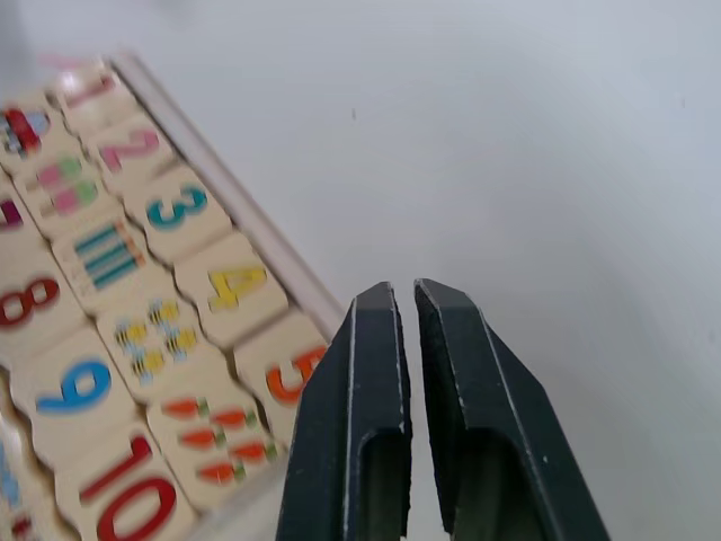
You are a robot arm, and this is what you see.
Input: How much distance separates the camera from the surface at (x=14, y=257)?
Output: approx. 5.8 inches
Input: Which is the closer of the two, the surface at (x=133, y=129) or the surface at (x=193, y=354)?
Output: the surface at (x=193, y=354)
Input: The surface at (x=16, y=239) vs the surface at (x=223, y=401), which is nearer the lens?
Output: the surface at (x=223, y=401)
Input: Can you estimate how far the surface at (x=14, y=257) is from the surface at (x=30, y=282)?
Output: approx. 0.5 inches
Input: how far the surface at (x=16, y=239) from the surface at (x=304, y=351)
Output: approx. 4.3 inches
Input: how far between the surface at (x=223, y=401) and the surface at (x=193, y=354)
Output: approx. 0.7 inches
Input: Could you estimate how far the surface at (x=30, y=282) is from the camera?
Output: approx. 5.7 inches
